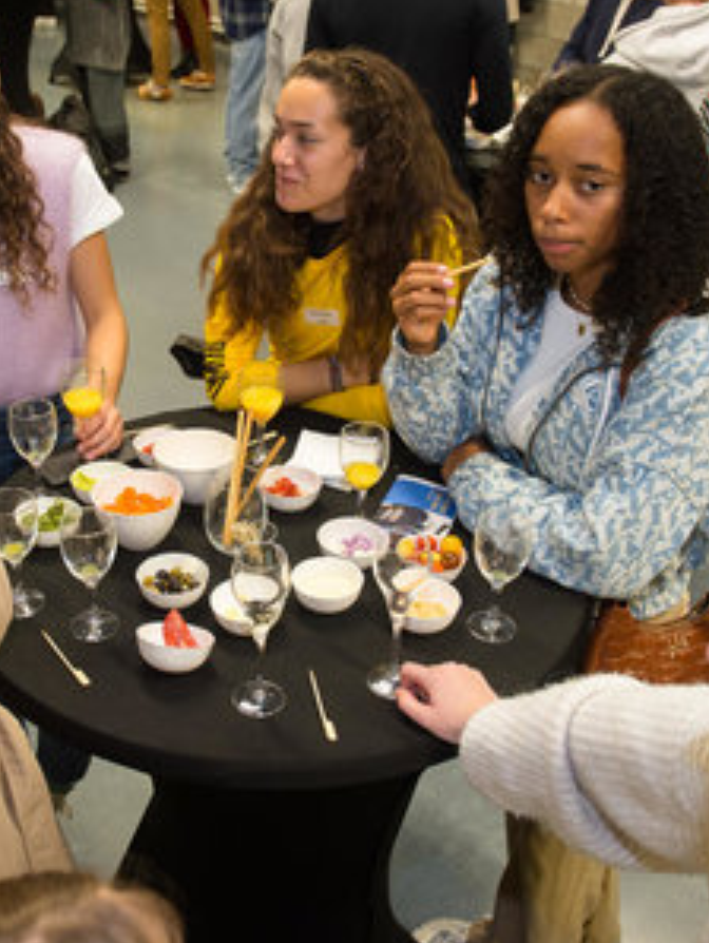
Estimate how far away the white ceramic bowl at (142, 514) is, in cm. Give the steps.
Opposite edges: (91, 501), (182, 501)
True span ≈ 16.6 cm
Span in the image = 182 − 91 = 91 px
Focal length ≈ 1130 px
Depth = focal length × true span ÷ span in the image = 1130 × 16.6 ÷ 91 = 206.1 cm
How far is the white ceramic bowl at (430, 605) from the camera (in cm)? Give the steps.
Opposite edges: (432, 576), (432, 634)
True span ≈ 9.4 cm
Span in the image = 634 − 576 = 58 px
Depth = focal length × true span ÷ span in the image = 1130 × 9.4 ÷ 58 = 183.1 cm
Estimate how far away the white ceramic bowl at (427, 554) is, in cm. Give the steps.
Opposite edges: (400, 539), (464, 567)
True span ≈ 12.1 cm
Span in the image = √((464 − 400)² + (567 − 539)²) = 70 px
Depth = focal length × true span ÷ span in the image = 1130 × 12.1 ÷ 70 = 195.3 cm
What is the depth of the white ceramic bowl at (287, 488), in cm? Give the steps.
Opposite edges: (259, 486), (322, 486)
True span ≈ 12.0 cm
Span in the image = 322 − 259 = 63 px
Depth = focal length × true span ÷ span in the image = 1130 × 12.0 ÷ 63 = 215.2 cm
